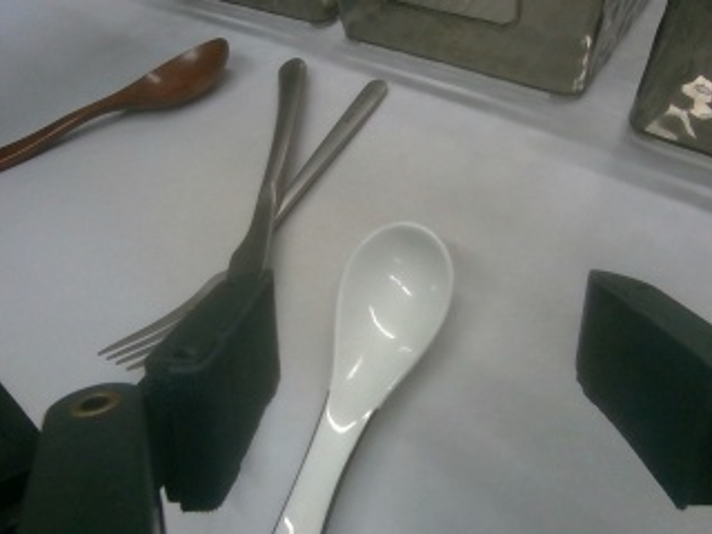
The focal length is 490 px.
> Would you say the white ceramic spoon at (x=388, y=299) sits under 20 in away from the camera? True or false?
True.
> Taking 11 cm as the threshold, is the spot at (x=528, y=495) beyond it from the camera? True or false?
True.
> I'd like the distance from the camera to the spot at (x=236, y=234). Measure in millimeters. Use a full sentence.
The estimated depth of the spot at (x=236, y=234) from the camera is 229 mm.
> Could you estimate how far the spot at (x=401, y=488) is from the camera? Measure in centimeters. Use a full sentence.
The distance from the camera to the spot at (x=401, y=488) is 15.4 cm.
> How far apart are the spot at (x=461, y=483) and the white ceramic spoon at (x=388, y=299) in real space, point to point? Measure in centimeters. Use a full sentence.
The vector from the spot at (x=461, y=483) to the white ceramic spoon at (x=388, y=299) has a length of 6.6 cm.
